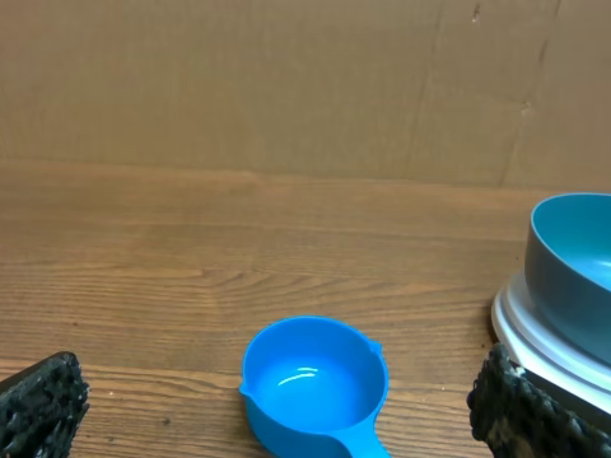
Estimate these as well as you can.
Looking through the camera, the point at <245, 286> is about 0.38 metres away.
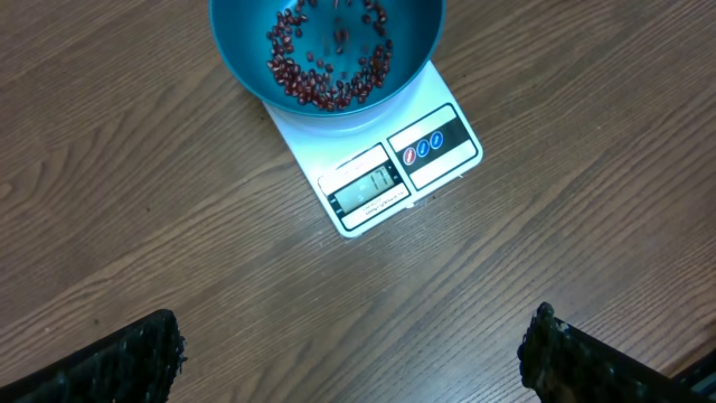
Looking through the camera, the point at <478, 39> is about 0.36 metres away.
